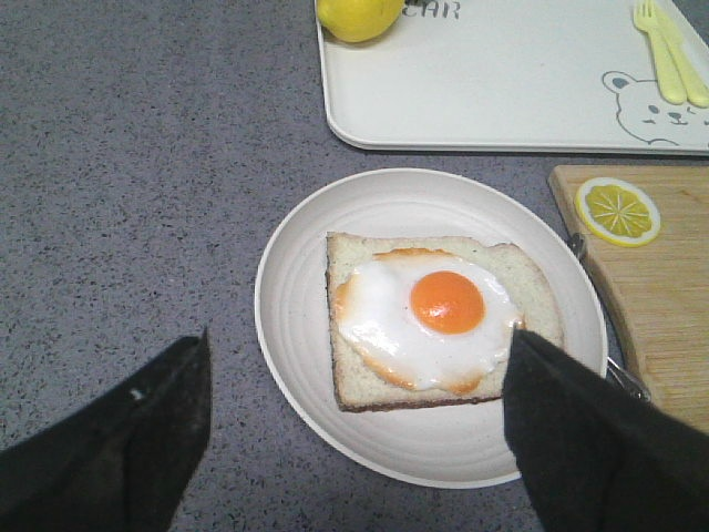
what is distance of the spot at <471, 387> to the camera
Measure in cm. 28.7cm
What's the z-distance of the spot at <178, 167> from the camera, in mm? 376mm
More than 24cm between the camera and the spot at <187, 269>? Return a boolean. True
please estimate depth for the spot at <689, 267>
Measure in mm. 359mm
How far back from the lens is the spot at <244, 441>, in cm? 27.6cm
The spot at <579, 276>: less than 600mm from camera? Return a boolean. True
